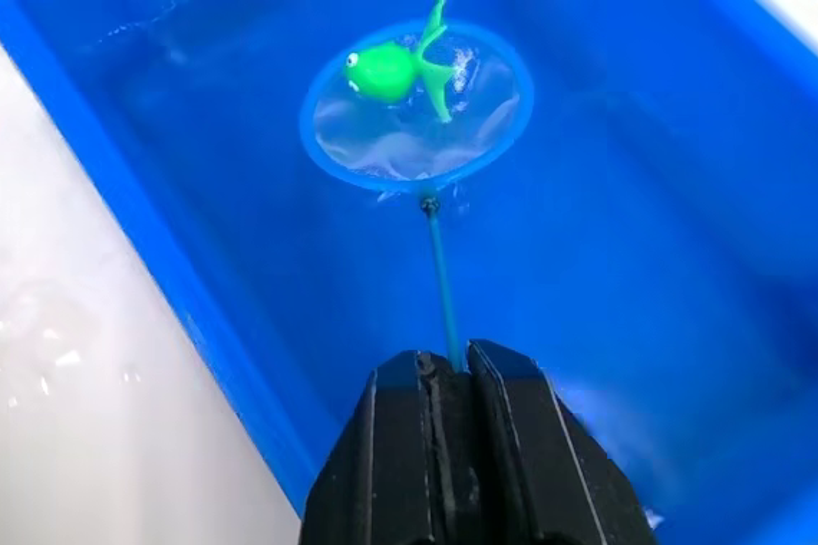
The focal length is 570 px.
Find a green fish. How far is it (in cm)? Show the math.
Pixel: (383, 72)
Endpoints: (345, 75), (431, 63)
Span in pixels = sqrt((431 - 345)^2 + (75 - 63)^2) = 87 px
Actual span ≈ 2.6 cm
Depth = focal length * actual span / span in pixels = 570 * 2.6 / 87 = 17.0 cm
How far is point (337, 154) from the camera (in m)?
0.17
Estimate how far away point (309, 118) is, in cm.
17.4
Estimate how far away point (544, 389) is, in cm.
7.1
